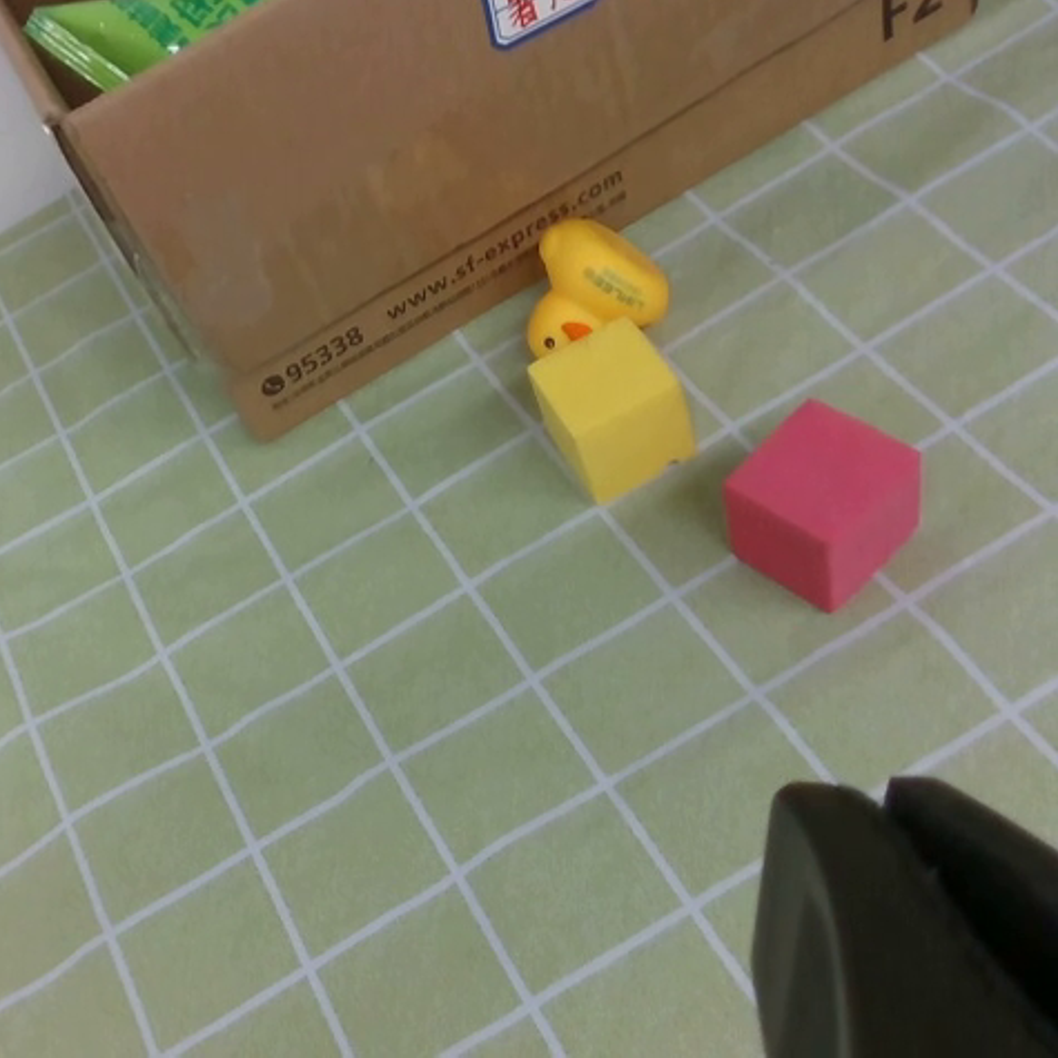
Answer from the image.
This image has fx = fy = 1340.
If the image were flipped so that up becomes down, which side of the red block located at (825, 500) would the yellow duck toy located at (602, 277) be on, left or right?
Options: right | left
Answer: left
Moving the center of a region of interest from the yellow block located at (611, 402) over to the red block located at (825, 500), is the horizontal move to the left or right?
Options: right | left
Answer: right
